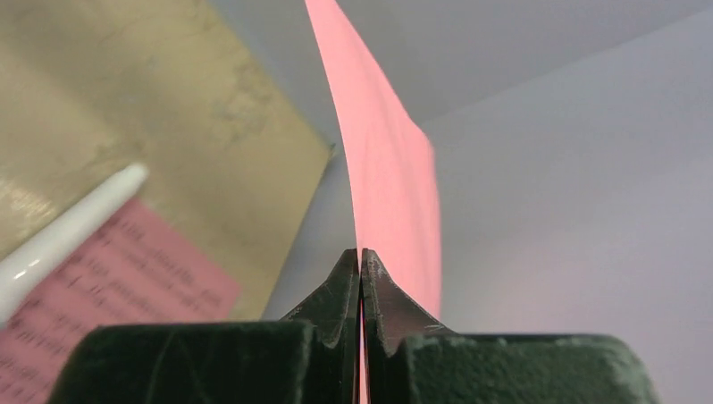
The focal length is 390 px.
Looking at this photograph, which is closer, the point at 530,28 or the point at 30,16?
the point at 30,16

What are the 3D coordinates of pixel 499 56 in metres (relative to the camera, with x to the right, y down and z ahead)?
(0.239, -0.242, 0.644)

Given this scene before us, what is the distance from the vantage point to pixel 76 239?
0.388 meters

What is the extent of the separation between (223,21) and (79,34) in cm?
24.9

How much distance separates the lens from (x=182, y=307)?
1.608ft

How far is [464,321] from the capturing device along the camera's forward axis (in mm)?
420

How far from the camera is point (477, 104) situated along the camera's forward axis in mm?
697

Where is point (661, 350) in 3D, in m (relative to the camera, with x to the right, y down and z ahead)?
(0.245, 0.120, 0.301)

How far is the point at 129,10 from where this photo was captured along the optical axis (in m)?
0.531

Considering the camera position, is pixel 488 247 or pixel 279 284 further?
pixel 279 284

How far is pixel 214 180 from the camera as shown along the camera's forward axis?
0.577 metres

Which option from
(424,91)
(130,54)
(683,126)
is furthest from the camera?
(424,91)

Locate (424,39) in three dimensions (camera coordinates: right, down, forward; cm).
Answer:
(11.5, -27.1, 65.0)

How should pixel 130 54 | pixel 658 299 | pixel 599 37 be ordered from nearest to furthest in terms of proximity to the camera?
pixel 658 299 → pixel 130 54 → pixel 599 37

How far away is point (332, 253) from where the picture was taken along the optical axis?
0.633m

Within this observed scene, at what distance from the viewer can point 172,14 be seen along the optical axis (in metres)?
0.586

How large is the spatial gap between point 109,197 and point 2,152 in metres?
0.099

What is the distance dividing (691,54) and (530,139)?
0.715 feet

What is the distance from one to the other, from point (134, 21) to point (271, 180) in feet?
0.962

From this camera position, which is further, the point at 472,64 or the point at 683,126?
the point at 472,64

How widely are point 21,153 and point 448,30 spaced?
0.589m

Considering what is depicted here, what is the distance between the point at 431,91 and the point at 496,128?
0.508ft

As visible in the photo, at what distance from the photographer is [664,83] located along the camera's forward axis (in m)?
0.482
